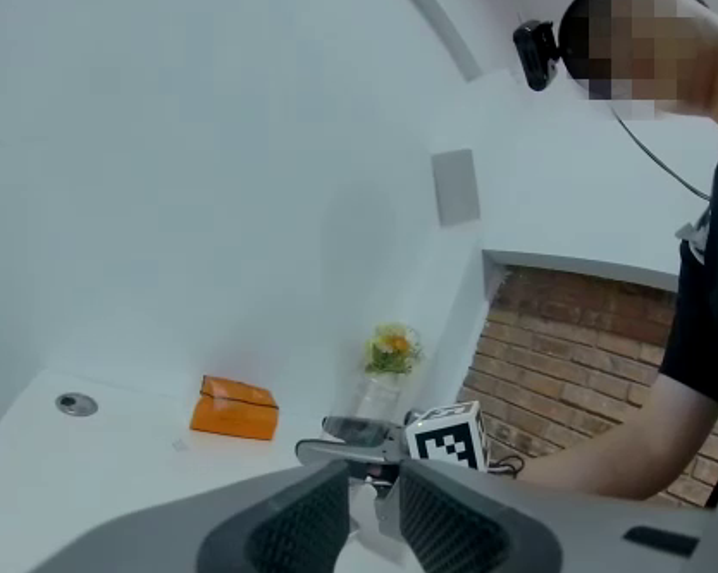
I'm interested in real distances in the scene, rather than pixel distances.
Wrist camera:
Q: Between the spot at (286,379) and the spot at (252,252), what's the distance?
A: 299mm.
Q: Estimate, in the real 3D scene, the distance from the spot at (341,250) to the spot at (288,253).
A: 136mm.
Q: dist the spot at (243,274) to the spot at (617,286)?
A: 974mm.
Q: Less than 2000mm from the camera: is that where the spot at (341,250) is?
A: Yes.
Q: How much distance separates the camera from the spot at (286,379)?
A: 579mm.
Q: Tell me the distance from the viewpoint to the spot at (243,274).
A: 511mm.
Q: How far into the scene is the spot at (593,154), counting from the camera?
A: 616mm.
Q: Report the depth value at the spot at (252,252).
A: 519mm.
